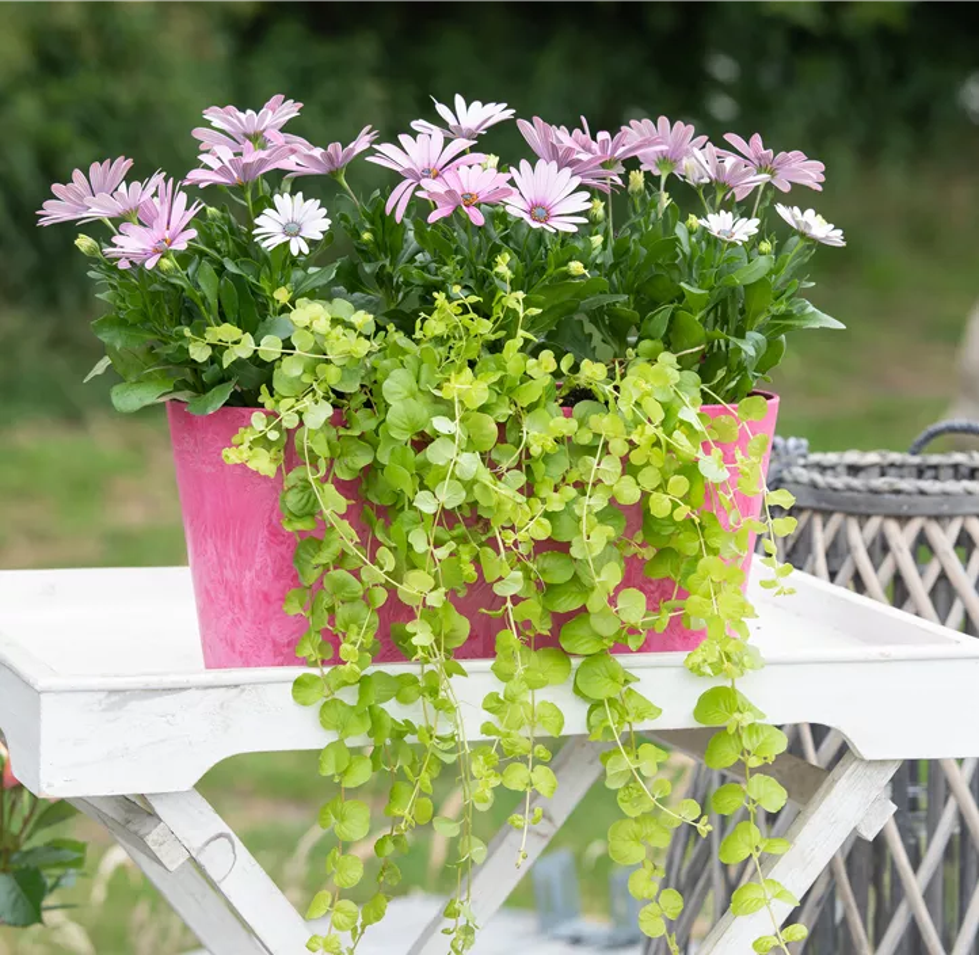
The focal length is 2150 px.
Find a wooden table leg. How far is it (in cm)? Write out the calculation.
Pixel: (509, 840)
Opposite edges: (430, 954), (601, 745)
Span in the image = sqrt((601 - 430)**2 + (954 - 745)**2) = 270 px
True span ~ 21.0 cm
Distance = focal length * true span / span in the image = 2150 * 21.0 / 270 = 167.2 cm
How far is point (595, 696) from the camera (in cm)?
127.4
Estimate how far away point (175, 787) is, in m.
1.249
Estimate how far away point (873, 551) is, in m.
1.701
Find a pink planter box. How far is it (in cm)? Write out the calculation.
Pixel: (265, 554)
Opposite edges: (189, 543), (747, 559)
Span in the image = sqrt((747 - 189)**2 + (559 - 543)**2) = 558 px
True span ~ 34.2 cm
Distance = focal length * true span / span in the image = 2150 * 34.2 / 558 = 131.8 cm
